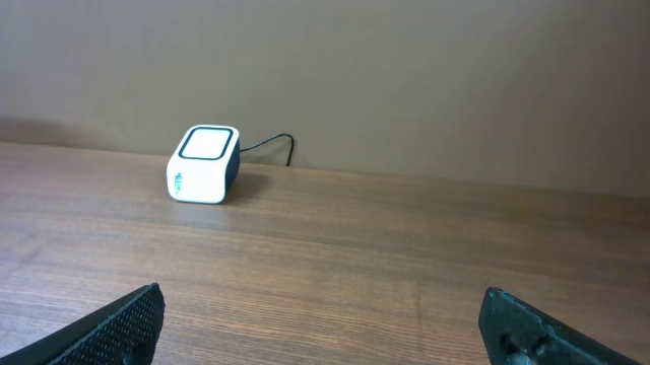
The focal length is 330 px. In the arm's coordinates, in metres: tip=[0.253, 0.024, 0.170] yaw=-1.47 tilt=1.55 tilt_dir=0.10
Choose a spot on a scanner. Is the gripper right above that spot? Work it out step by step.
Scanner: pixel (203, 161)
Where the gripper would land: below the image
Gap right in the image ≈ -0.172 m
Gap up in the image ≈ 0.380 m
Image right, in the arm's axes = (cos(yaw), sin(yaw)) = (cos(-1.47), sin(-1.47)) = (0.101, -0.995)
Image up, in the arm's axes = (-sin(yaw), cos(yaw)) = (0.995, 0.101)
Move = gap right × image right + gap up × image up = -0.172 × (0.101, -0.995) + 0.380 × (0.995, 0.101) = (0.361, 0.210) m
New position = tip + move = (0.253, 0.024) + (0.361, 0.210) = (0.614, 0.234) m
Distance to move = √(0.361² + 0.210²) = 0.418 m
Lined up (within 0.02 m)? 0.418 ≥ 0.02, so no
